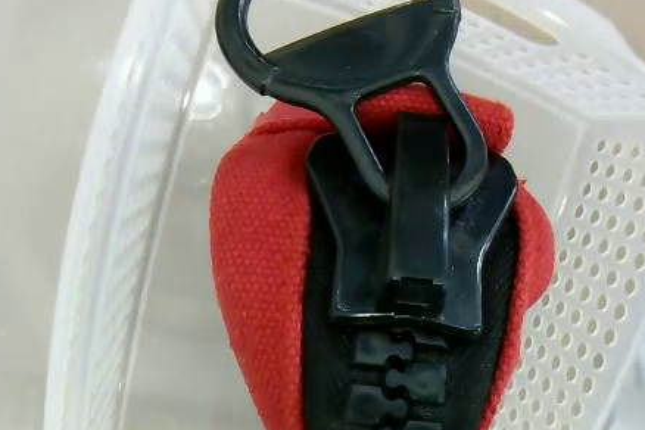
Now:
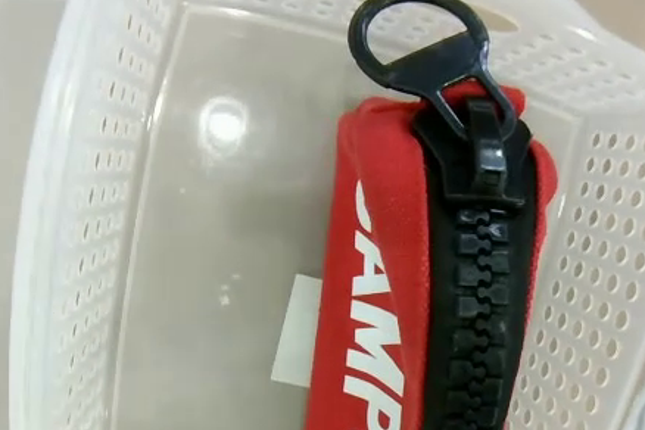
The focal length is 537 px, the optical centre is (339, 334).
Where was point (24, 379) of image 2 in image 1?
[69, 353]
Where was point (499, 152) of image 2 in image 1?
moved
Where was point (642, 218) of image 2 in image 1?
[643, 223]
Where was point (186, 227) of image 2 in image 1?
hidden
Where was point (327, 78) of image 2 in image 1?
hidden
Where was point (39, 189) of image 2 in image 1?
[101, 159]
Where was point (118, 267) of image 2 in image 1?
[144, 238]
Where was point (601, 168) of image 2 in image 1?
[604, 172]
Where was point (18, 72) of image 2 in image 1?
[47, 33]
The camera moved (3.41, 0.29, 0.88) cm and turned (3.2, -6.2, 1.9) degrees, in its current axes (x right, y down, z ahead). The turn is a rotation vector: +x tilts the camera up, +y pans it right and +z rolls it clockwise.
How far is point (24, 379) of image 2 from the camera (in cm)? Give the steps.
In image 1: (69, 353)
Lens distortion: too large to triangulate
Depth by eye ~ 15.1 cm
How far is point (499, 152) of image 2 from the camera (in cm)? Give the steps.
In image 1: it moved, so can't triangulate
Depth by eye ~ 12.7 cm
